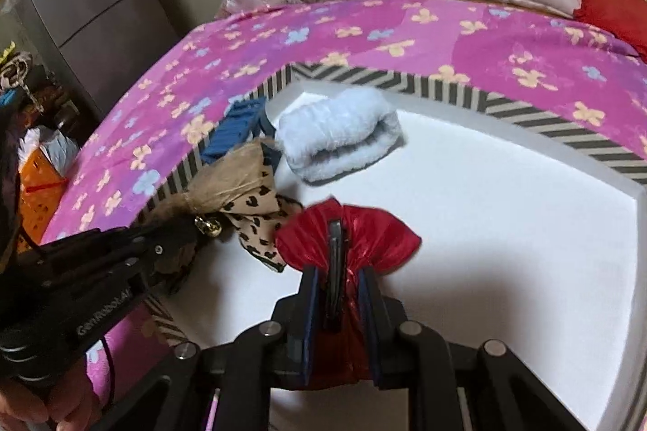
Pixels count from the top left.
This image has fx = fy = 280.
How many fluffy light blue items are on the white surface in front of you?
Just one
Would you mind estimating how wide the pale blue fluffy scrunchie located at (338, 133) is? A rough figure will do. Don't use digits.
eight centimetres
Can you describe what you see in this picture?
A black gripper is at a shiny red bow on a white surface with a striped border, next to a fluffy light blue band, a leopard-print fabric accessory and a blue item, all on a floral-patterned cloth, with another black gripper at the left.
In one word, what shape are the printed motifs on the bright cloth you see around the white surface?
Flowers
